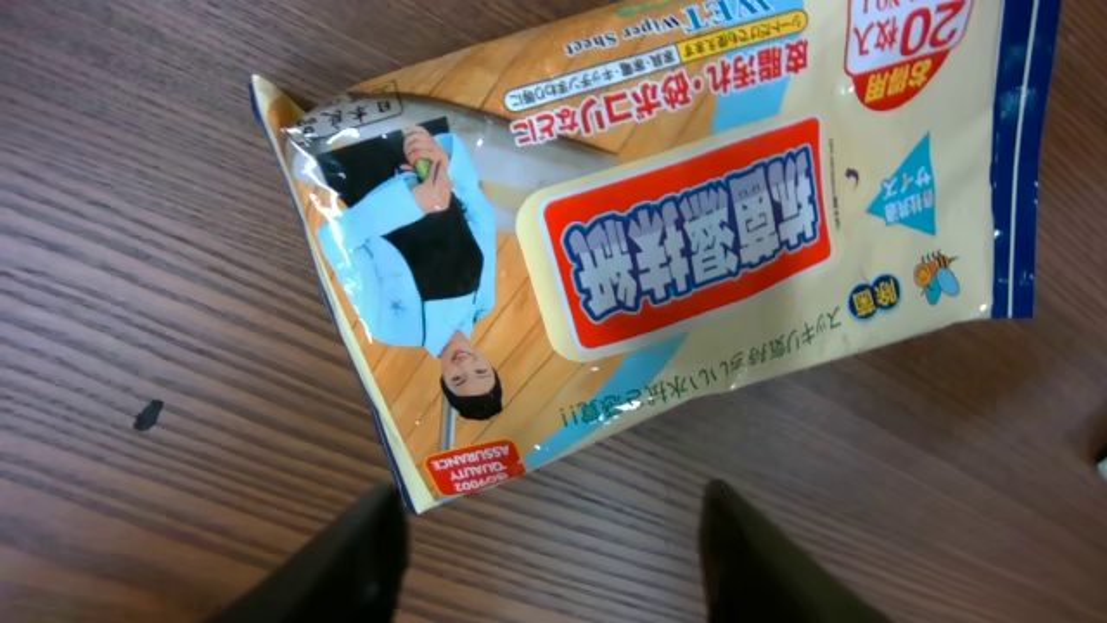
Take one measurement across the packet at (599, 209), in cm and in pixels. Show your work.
True size ≈ 22.8 cm
Opposite edges: (323, 298), (1051, 65)
Apparent size = √((1051 − 323)² + (298 − 65)²) = 764 px
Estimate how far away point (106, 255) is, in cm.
15.9
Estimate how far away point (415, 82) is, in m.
0.134
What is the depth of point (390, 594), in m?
0.085
